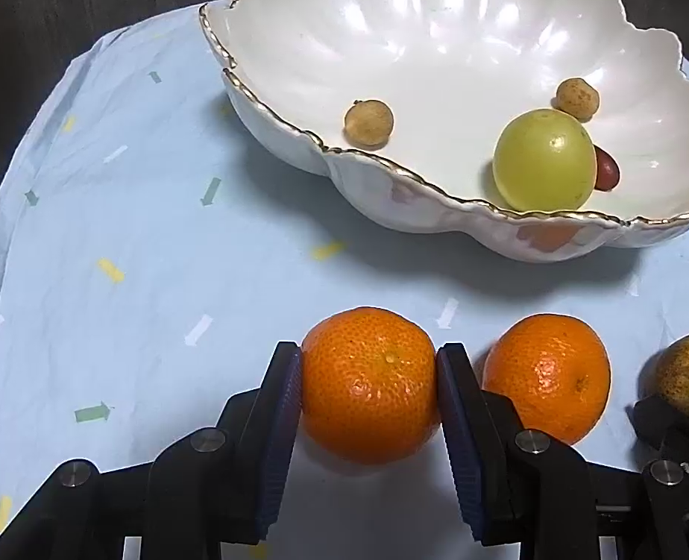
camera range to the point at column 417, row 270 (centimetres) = 18.7
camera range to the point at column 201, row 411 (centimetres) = 14.9
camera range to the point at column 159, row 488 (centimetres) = 6.6
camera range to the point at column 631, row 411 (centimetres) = 15.3
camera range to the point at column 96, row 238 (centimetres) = 18.3
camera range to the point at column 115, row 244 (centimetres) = 18.2
